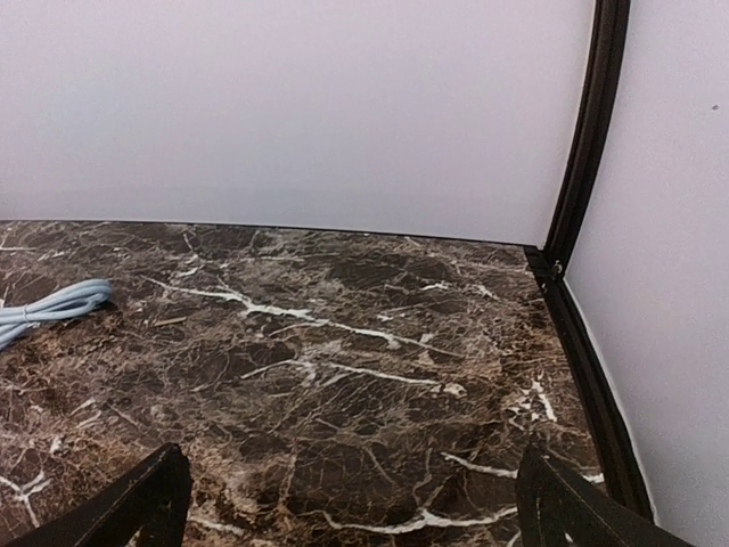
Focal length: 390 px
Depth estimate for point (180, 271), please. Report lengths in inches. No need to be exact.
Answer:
15
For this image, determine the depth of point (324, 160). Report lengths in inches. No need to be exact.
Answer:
17
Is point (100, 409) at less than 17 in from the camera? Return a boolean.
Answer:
True
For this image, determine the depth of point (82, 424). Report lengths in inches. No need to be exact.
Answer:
9
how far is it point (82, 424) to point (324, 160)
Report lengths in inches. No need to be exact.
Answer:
14
